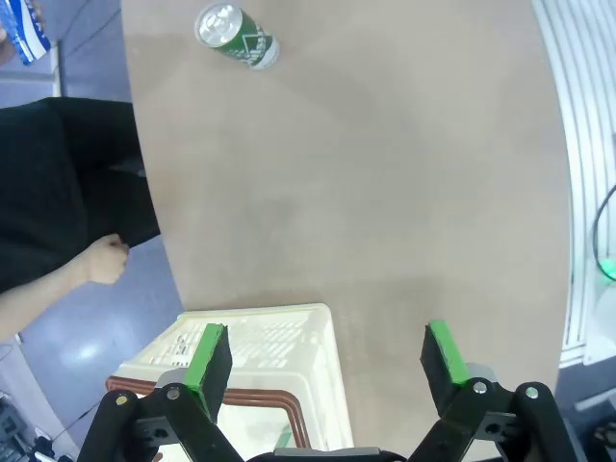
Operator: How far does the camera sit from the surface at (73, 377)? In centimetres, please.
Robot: About 205.9 centimetres.
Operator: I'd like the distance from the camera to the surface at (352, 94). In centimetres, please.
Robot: About 40.5 centimetres.
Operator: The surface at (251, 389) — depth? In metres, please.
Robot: About 0.307 metres.
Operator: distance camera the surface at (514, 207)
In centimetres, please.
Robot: About 39.7 centimetres.
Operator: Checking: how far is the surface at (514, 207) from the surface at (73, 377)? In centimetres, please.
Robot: About 283.8 centimetres.
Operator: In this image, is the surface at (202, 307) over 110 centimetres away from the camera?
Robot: Nope.
